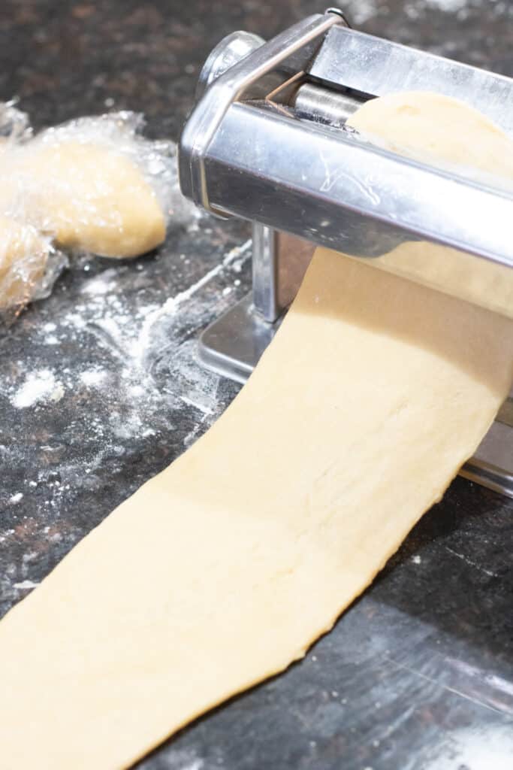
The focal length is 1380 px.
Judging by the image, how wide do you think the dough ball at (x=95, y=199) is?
7 centimeters
